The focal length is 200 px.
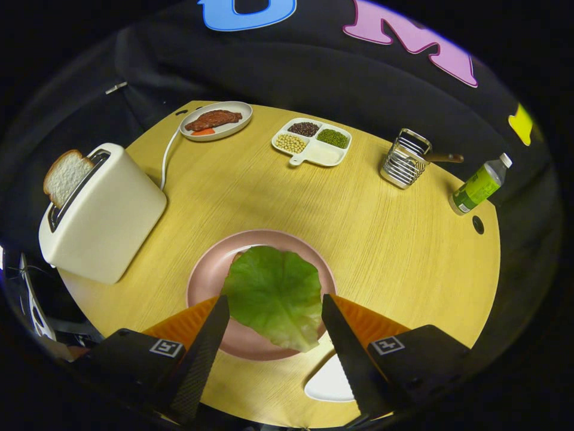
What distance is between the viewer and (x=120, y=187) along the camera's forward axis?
0.657 feet

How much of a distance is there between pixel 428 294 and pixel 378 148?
1.277 ft

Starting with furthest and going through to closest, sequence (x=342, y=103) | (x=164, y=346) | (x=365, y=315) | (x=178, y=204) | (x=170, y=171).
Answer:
(x=342, y=103) > (x=170, y=171) > (x=178, y=204) > (x=365, y=315) > (x=164, y=346)

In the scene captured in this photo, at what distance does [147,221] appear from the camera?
28.1 cm

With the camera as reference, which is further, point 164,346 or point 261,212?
point 261,212

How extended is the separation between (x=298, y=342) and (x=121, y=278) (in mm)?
344

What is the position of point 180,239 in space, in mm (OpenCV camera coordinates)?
(-186, 47, 305)

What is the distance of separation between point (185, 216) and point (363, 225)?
31.8cm

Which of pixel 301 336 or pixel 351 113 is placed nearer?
pixel 301 336

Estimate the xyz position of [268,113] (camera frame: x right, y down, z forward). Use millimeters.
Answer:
(-49, -345, 503)

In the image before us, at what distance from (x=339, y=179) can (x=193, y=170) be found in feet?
1.015

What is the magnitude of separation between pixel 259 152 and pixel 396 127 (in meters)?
0.401

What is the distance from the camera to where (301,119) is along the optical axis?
0.460 metres

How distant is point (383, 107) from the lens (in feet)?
1.341

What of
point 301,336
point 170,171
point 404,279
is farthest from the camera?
point 170,171

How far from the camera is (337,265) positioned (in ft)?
0.927

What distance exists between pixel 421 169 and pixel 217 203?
39.2 cm

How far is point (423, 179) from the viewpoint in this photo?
38.0 centimetres

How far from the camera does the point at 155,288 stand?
256 millimetres

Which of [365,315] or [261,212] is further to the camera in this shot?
[261,212]

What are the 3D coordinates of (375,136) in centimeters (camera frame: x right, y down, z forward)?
(23.9, -24.4, 45.2)

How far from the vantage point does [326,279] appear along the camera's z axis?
0.245m

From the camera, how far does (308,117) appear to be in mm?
488
